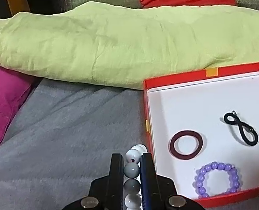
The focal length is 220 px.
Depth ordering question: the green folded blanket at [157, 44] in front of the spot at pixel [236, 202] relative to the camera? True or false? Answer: false
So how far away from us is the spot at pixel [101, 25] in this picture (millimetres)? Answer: The camera is 528 millimetres from the spot at pixel [101, 25].
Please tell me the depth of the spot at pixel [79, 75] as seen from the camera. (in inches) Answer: 16.4 inches or so.
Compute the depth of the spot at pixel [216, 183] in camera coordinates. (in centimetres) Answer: Estimated at 23.8 centimetres.
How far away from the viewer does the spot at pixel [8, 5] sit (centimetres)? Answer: Its depth is about 72.7 centimetres.
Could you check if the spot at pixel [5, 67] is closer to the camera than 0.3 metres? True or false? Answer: false
